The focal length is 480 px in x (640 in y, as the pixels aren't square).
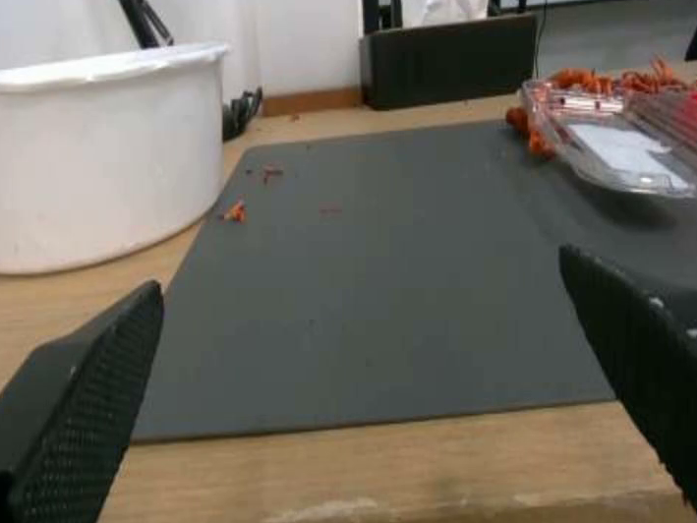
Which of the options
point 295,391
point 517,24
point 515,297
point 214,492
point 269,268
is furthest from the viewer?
point 517,24

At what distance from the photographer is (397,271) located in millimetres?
254

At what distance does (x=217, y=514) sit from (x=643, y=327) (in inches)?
4.61

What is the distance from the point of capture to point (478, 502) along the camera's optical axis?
0.140m

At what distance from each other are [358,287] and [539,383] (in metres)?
0.096

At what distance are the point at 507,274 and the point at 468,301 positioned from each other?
29mm

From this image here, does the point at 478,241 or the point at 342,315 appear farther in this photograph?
the point at 478,241

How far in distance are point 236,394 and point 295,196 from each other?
0.202 metres

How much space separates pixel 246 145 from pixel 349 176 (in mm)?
194

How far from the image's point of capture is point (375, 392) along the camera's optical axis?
0.179m

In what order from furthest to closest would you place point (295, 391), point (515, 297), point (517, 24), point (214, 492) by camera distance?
point (517, 24) → point (515, 297) → point (295, 391) → point (214, 492)

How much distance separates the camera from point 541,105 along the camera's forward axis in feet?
1.280

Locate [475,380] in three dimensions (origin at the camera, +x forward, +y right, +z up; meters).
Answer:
(0.180, 0.046, -0.033)

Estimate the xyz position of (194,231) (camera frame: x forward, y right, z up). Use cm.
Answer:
(34.1, -11.2, 1.6)

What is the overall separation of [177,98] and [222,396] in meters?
0.174

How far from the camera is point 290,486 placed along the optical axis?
14.9 centimetres

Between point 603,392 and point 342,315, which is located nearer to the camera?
point 603,392

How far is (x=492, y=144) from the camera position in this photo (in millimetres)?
439

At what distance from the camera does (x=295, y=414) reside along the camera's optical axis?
173 mm

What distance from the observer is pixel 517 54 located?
2.138ft

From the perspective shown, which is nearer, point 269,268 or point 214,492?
point 214,492

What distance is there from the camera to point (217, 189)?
379mm

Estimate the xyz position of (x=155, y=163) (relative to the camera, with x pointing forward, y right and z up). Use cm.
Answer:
(30.0, -12.5, 4.8)
